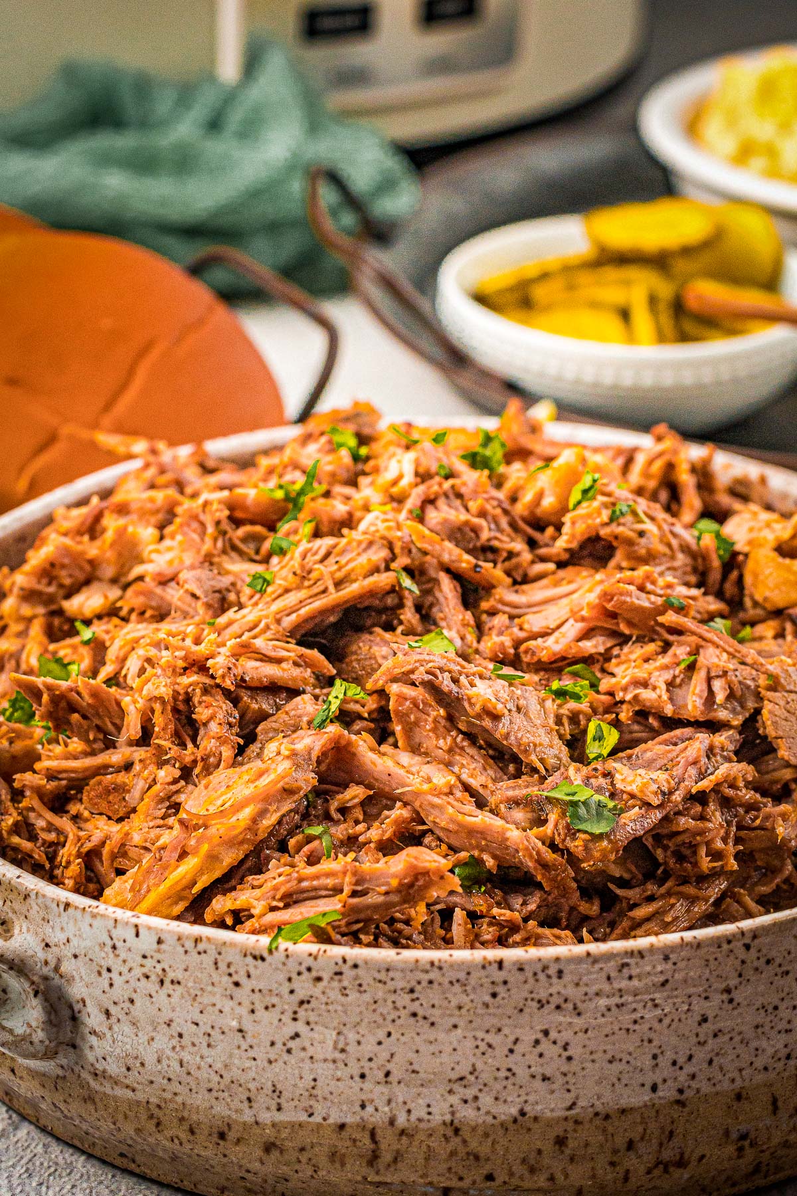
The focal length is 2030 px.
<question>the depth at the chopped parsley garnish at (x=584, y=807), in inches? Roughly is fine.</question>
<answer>22 in</answer>
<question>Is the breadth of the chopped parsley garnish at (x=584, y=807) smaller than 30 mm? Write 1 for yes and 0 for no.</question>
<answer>1</answer>
